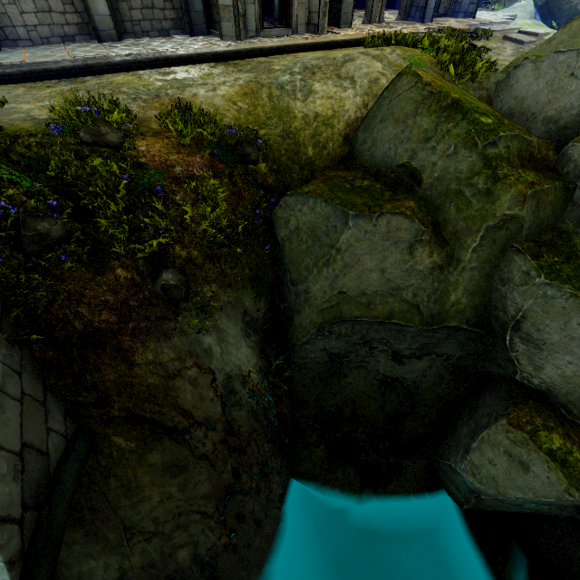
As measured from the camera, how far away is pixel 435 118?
580 centimetres

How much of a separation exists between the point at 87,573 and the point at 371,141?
35.2 feet

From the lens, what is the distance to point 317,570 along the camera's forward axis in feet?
26.8

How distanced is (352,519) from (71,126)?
12.2m

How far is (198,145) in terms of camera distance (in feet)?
20.5

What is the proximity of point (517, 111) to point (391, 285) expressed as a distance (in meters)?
5.22

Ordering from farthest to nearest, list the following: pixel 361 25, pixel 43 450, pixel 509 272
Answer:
pixel 361 25, pixel 509 272, pixel 43 450

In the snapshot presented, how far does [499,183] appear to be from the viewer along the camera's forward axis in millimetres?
5188

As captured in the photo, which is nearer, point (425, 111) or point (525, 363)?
point (525, 363)

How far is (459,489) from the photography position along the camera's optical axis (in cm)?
714

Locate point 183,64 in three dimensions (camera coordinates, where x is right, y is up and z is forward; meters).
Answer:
(-3.16, 6.67, 8.59)

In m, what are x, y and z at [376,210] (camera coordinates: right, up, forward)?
(1.64, 1.51, 5.51)

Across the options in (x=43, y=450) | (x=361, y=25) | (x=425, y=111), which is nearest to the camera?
(x=43, y=450)

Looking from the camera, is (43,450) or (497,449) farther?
(497,449)

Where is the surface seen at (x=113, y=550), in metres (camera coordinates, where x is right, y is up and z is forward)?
(-3.39, -5.01, 5.57)

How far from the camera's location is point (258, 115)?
7.38 meters

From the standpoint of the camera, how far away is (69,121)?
5270 millimetres

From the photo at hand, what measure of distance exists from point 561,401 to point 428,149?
5408mm

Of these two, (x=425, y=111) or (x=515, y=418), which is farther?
(x=425, y=111)

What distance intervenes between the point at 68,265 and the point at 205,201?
2.75 metres

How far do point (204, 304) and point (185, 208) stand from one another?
6.18 feet

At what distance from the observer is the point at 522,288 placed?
496 cm

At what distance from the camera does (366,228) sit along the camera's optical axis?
5668 millimetres
